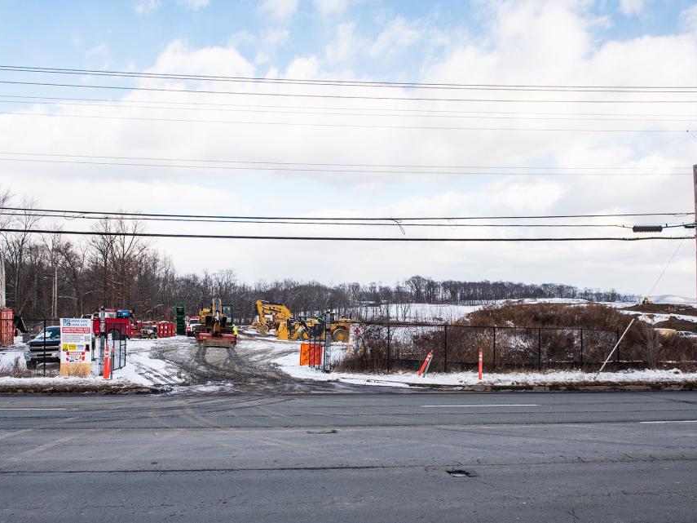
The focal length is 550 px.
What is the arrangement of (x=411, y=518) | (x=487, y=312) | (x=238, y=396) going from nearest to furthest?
1. (x=411, y=518)
2. (x=238, y=396)
3. (x=487, y=312)

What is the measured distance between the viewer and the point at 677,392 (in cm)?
1927

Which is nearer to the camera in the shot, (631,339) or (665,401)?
(665,401)

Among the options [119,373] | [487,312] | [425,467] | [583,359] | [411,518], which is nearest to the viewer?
[411,518]

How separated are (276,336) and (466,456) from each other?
42659 mm

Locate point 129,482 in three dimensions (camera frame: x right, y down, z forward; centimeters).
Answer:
(-277, 280, 691)

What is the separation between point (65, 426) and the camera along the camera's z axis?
10879 mm

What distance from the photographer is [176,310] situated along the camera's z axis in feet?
192

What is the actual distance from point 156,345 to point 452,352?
22.0 m

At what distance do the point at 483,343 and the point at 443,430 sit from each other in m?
17.1

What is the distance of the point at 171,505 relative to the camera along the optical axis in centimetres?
607

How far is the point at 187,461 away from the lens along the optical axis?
7.99 m

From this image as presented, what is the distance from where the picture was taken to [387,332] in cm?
2498

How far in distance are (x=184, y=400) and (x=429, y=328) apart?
18815mm

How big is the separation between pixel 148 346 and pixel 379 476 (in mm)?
33603

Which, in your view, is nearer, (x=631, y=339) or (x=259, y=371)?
(x=259, y=371)

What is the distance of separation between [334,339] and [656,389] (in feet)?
78.7

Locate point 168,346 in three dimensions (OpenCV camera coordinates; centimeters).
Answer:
(-1246, 587, 3783)

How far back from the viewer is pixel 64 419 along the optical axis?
1169 centimetres

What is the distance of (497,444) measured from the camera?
9.51 m

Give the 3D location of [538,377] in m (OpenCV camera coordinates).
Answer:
(7.53, 4.60, 22.14)

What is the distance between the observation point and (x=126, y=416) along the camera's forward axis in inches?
480

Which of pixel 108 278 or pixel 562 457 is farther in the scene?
pixel 108 278
